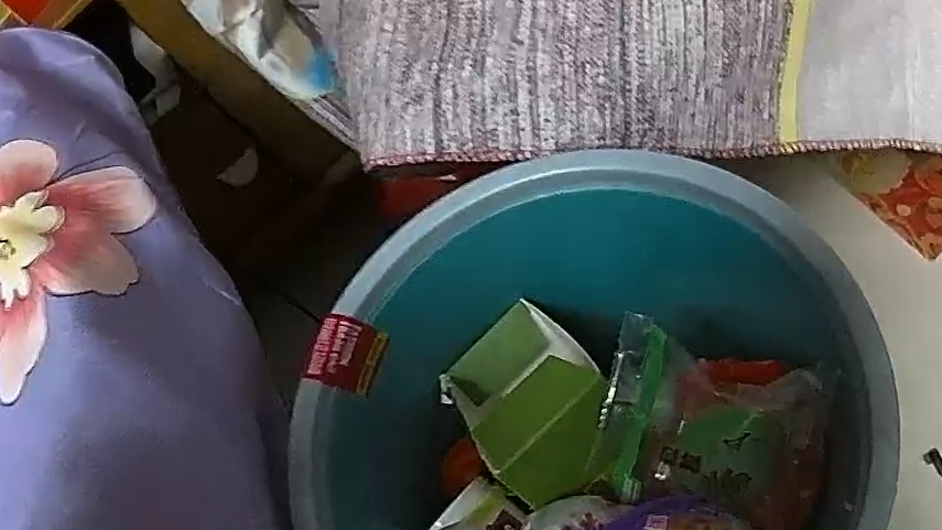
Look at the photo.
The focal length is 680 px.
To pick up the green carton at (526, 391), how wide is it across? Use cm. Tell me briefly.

Something like 6.1 centimeters.

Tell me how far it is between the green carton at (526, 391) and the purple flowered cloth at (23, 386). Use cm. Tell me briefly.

Roughly 22.5 centimeters in a straight line.

